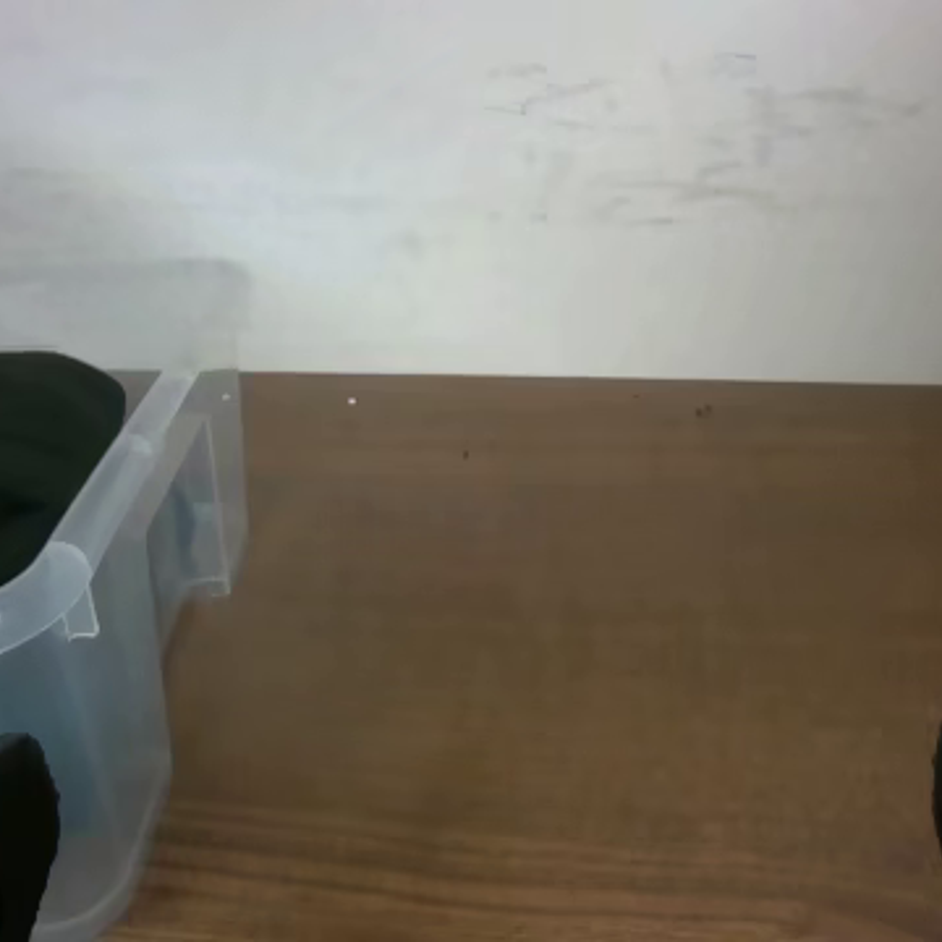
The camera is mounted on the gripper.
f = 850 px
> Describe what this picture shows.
A clear bin with something dark inside stands at the left of a brown wood-grain surface, in front of a scuffed white wall, with black gripper tips at the edges.
> How much approach distance remains between the fingertips and the container at (19, 616)?
Along the gripper's pointing direction, the container at (19, 616) lies ahead of the fingertips by 8.5cm.
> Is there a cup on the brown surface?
No, there isn't a cup.
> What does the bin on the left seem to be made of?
It seems to be made of translucent plastic.
> How far apart sideways are the gripper tips and the container at (19, 616), and in what direction?
With respect to the gripper tips, the lateral displacement of the container at (19, 616) is 9.8cm left.
